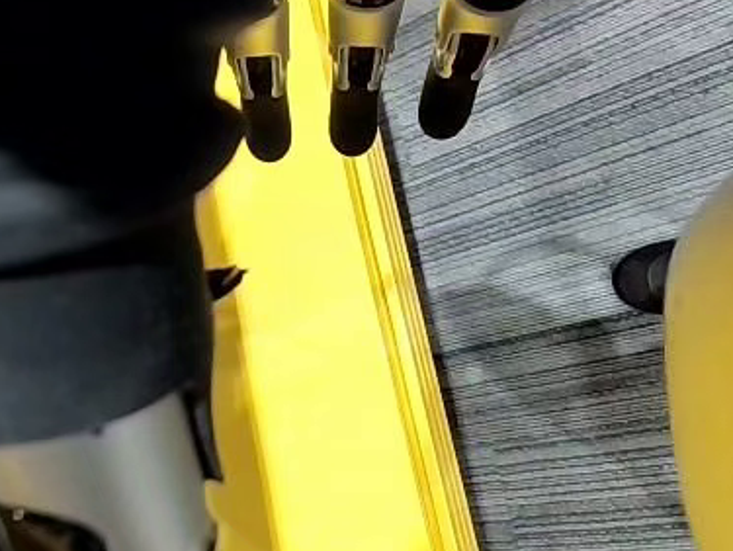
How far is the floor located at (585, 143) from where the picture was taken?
58.1 centimeters
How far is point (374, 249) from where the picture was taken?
47.6 centimeters
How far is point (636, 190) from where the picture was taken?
56.3 centimeters
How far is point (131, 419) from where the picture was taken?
6.6 centimeters
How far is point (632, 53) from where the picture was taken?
55.5 centimeters
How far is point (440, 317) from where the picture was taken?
65.5 centimeters
